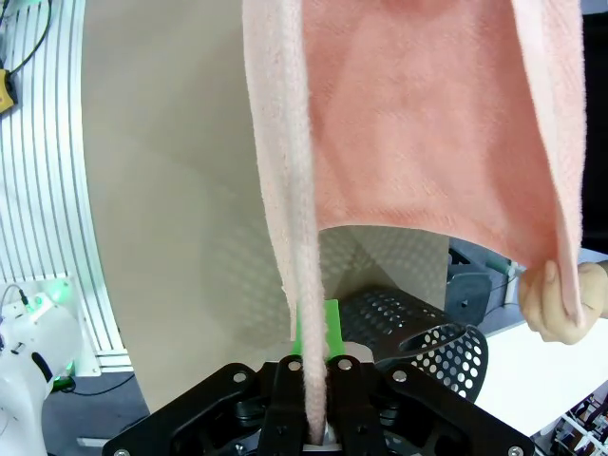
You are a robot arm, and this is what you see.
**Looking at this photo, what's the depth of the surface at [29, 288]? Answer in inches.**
22.0 inches

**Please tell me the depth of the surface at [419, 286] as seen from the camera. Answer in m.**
0.617 metres

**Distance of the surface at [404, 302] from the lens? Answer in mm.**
482 millimetres

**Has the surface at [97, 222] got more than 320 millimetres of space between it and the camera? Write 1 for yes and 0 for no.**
1

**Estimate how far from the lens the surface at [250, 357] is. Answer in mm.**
568 millimetres

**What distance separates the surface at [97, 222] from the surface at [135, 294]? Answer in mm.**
127 millimetres

